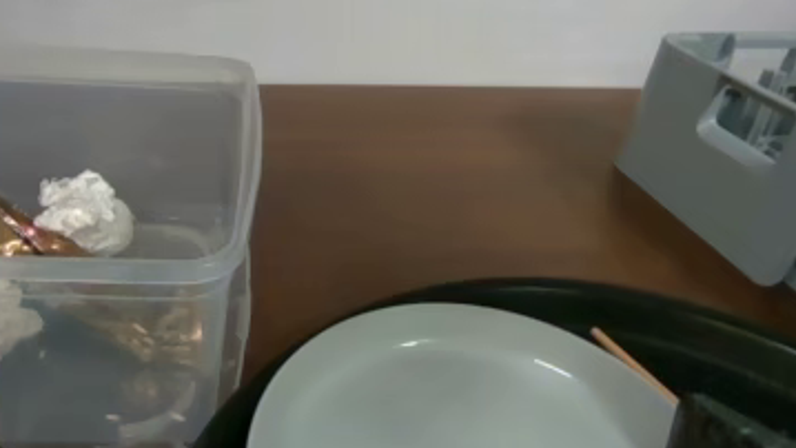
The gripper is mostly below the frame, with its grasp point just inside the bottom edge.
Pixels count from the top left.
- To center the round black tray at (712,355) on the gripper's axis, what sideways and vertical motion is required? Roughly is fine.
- Right by 8 inches, then down by 7 inches
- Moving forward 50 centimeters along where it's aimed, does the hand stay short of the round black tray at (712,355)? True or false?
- False
